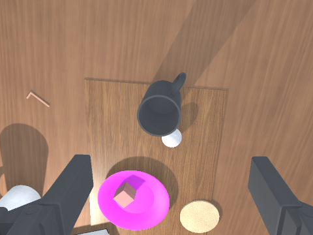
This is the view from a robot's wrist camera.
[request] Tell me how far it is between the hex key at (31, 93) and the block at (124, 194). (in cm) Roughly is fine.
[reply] 28cm
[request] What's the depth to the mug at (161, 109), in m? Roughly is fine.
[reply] 0.50m
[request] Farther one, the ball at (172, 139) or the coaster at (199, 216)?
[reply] The coaster
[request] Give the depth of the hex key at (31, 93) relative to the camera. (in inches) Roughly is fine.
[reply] 20in
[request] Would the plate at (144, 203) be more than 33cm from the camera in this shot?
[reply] Yes
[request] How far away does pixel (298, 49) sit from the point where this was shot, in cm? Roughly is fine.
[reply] 45cm
